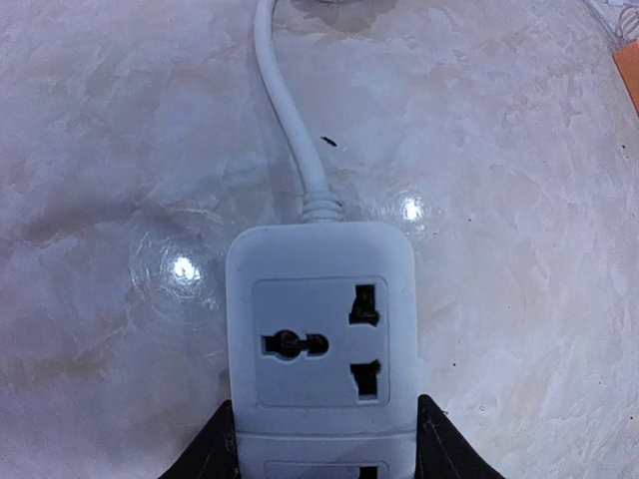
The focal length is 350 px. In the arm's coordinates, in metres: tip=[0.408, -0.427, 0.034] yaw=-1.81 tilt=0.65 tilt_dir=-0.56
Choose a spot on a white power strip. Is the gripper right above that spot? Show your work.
White power strip: at (322, 318)
Where the gripper would land: (324, 414)
Error right in the image ≈ -0.003 m
Error up in the image ≈ 0.029 m
Image right, in the arm's axes = (cos(yaw), sin(yaw)) = (cos(-1.81), sin(-1.81)) = (-0.237, -0.972)
Image up, in the arm's axes = (-sin(yaw), cos(yaw)) = (0.972, -0.237)
Move = error right * image right + error up * image up = -0.003 * (-0.237, -0.972) + 0.029 * (0.972, -0.237) = (0.029, -0.004) m
New position = tip + move = (0.408, -0.427) + (0.029, -0.004) = (0.437, -0.431) m
Distance to move = sqrt(0.029^2 + (-0.004)^2) = 0.029 m
Lined up (within 0.02 m)? 0.029 >= 0.02, so no
